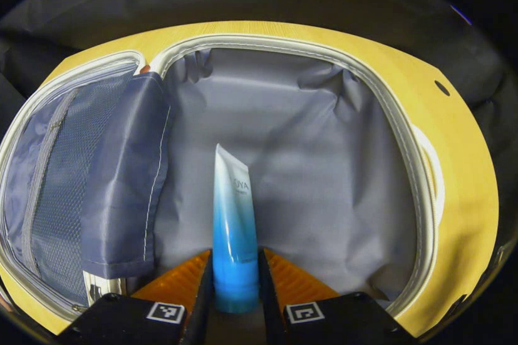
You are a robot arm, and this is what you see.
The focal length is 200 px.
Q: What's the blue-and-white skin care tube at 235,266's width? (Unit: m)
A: 0.028
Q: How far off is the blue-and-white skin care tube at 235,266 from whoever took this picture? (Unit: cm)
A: 11.2
